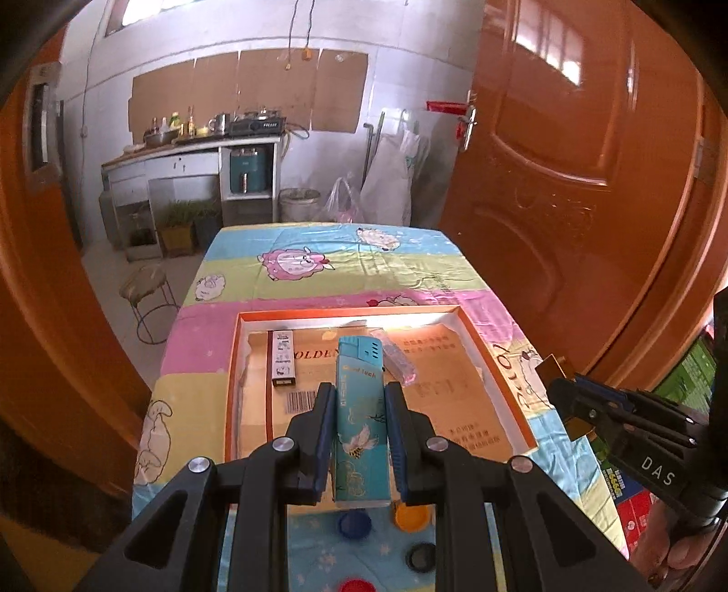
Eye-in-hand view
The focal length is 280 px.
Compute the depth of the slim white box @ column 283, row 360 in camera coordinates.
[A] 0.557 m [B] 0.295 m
[B]
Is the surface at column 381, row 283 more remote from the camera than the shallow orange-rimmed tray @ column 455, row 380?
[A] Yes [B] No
[A]
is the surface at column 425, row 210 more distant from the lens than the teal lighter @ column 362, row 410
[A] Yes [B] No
[A]
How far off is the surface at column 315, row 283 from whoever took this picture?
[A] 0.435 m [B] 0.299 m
[A]
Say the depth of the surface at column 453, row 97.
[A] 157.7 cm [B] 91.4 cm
[A]
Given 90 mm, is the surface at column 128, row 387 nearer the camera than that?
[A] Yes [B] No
[B]
